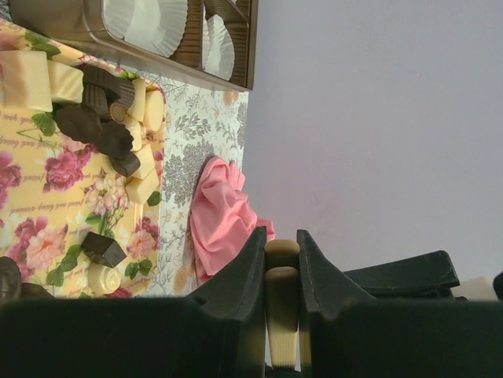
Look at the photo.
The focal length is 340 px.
If the floral tray @ (36, 180) is the target, which direction of camera turn would correct the aim, right or left?
A. left B. right
A
To drag the floral tray @ (36, 180) away from the centre of the photo, which way should it be pulled, left or right?
A. left B. right
A
